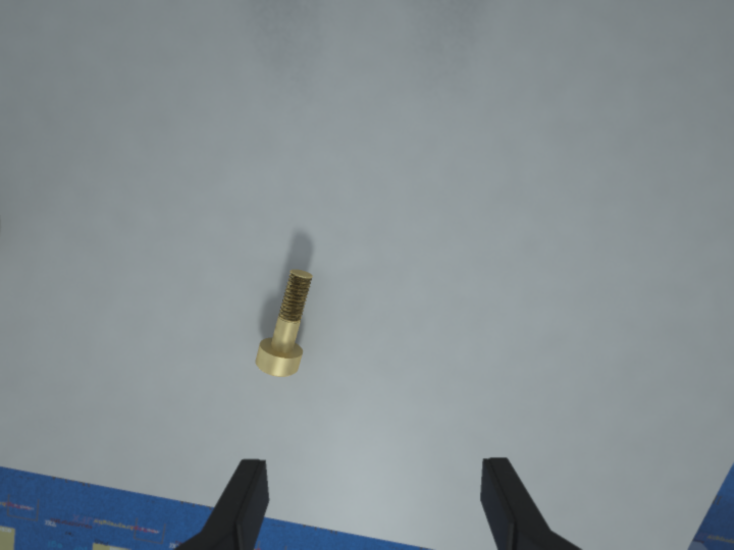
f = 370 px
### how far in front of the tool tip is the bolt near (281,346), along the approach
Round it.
12 centimetres

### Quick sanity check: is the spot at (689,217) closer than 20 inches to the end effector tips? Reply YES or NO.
YES

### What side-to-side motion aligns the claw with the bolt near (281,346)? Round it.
Left 6 centimetres

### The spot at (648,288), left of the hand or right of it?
Right

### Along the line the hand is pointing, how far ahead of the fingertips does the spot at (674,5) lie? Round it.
15 centimetres

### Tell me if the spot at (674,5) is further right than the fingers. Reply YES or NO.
YES

